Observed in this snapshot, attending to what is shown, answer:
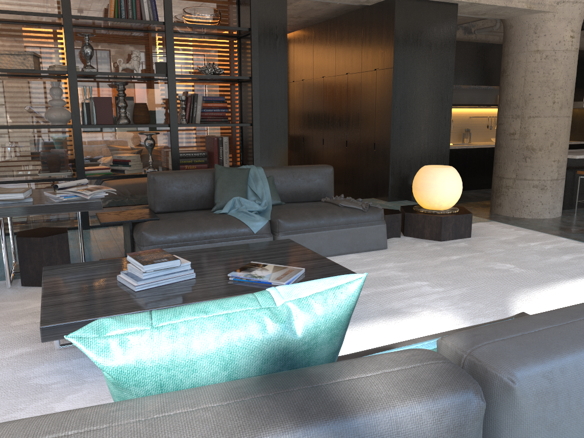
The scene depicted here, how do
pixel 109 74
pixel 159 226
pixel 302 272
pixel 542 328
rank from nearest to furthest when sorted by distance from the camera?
pixel 542 328
pixel 302 272
pixel 159 226
pixel 109 74

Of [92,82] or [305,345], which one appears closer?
[305,345]

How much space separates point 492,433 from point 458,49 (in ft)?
33.6

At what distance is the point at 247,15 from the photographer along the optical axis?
5.77m

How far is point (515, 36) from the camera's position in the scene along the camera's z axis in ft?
25.0

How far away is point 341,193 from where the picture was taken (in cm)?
784

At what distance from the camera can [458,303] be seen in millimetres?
3086

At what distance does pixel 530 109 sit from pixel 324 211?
16.7ft

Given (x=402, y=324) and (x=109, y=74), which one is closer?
(x=402, y=324)

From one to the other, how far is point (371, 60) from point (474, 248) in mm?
3467

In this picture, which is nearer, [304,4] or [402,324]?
[402,324]

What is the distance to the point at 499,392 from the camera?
0.92 metres

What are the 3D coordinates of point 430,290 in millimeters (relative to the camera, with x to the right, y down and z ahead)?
(906, 469, 3312)

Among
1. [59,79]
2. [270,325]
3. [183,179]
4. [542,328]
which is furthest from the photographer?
[59,79]

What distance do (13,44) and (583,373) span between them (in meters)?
5.73

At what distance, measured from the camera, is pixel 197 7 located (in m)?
5.43

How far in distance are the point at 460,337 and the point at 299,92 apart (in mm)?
8194

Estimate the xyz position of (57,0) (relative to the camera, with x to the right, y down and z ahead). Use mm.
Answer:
(-2415, -2251, 5205)

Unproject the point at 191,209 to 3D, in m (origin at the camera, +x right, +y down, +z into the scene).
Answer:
(-0.83, -0.08, 4.15)

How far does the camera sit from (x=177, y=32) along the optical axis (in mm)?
5741

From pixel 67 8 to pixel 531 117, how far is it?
21.1 feet

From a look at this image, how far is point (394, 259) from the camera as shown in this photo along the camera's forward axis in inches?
158

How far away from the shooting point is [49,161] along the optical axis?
5.20 metres
